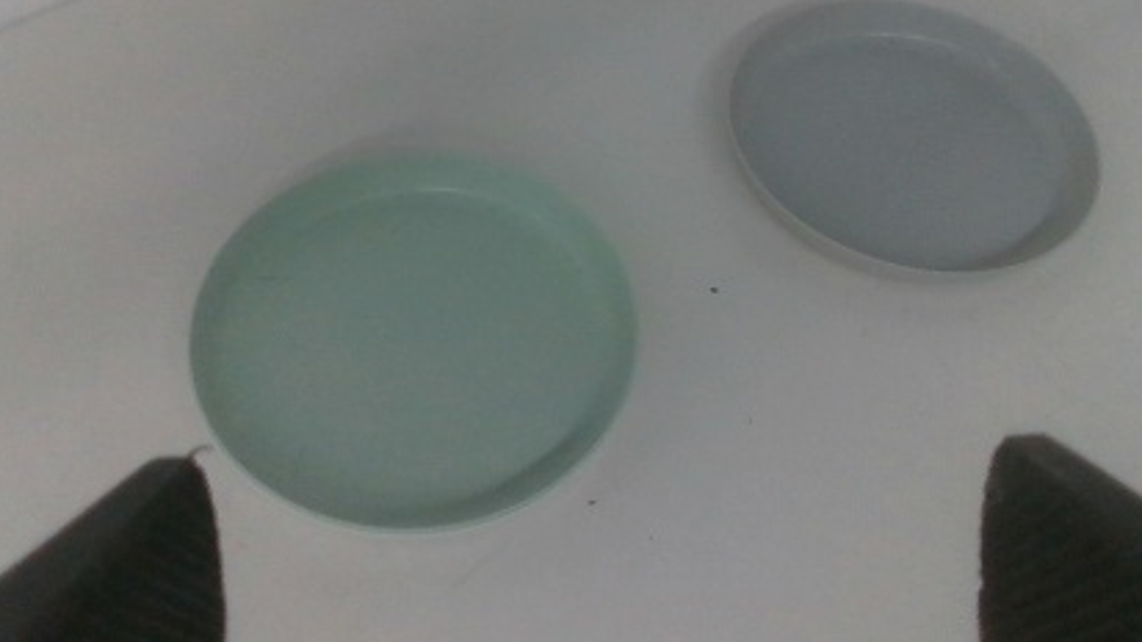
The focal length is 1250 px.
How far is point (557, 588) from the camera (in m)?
0.490
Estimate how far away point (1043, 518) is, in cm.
10.5
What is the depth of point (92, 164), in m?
0.618
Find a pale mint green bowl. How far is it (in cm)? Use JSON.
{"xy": [413, 330], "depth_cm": 56.1}
